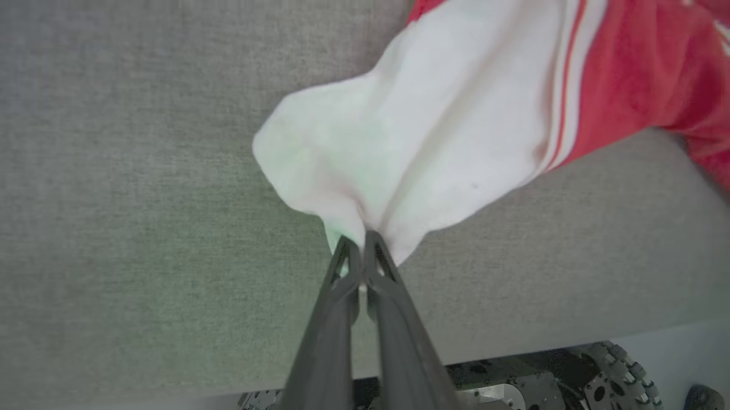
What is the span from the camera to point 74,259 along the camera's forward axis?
94mm

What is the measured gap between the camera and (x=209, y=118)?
9.5cm

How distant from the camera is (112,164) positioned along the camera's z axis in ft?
0.300

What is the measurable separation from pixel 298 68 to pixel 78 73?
7.1cm

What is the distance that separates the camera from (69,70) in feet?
0.276

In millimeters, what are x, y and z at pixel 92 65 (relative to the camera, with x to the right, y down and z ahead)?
(-89, -50, 85)

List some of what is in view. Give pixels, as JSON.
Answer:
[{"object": "cuff", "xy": [399, 142]}]

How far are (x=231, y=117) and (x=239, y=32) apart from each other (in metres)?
0.029

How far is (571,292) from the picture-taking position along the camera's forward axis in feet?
0.491

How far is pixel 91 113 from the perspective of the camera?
0.087 metres

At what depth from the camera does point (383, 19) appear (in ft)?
0.335

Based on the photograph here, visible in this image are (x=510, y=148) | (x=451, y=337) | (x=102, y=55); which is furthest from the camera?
(x=451, y=337)

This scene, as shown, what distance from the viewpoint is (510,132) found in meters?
0.114

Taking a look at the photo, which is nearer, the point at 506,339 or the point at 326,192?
the point at 326,192

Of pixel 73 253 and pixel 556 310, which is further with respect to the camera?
pixel 556 310

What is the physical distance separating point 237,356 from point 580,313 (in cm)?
18.3

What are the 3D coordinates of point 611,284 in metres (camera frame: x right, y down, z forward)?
(0.142, 0.038, 0.155)

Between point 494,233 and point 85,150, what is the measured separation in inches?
6.38
